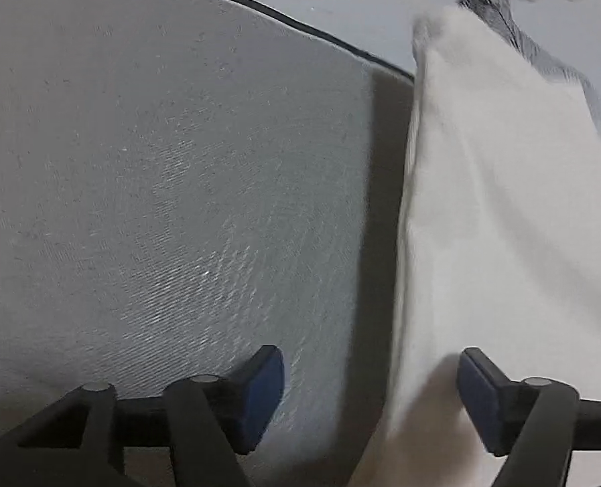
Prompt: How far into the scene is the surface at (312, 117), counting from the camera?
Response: 23.3cm.

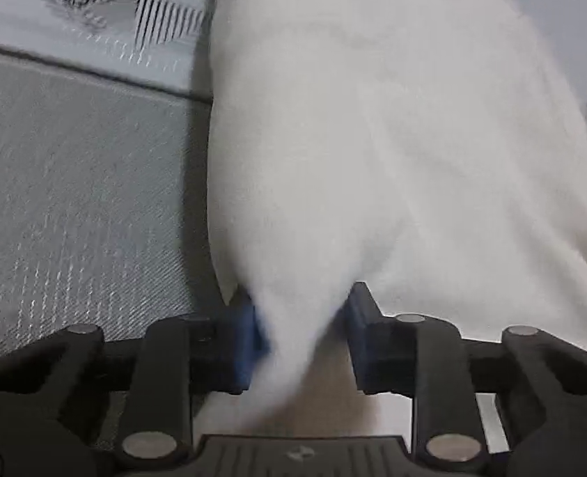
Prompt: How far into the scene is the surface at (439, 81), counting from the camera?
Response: 22.6cm.

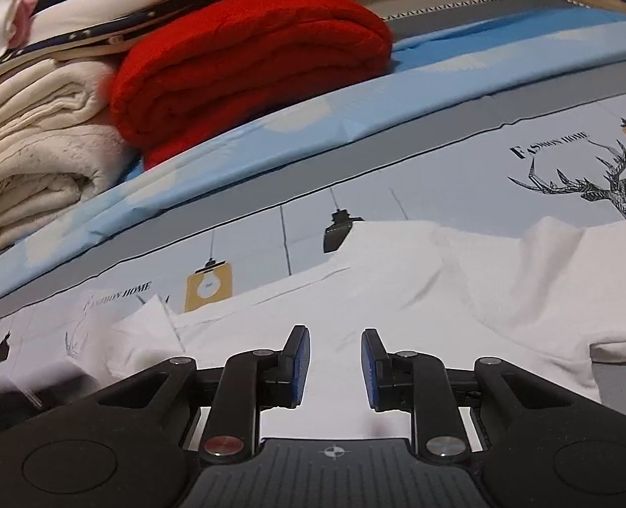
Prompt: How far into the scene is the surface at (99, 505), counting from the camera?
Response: 3.9cm.

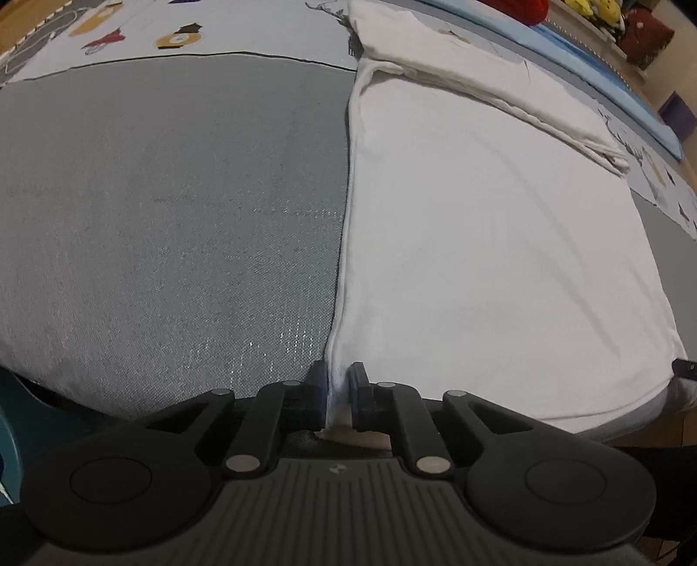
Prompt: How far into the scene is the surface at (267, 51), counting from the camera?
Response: 27.9cm.

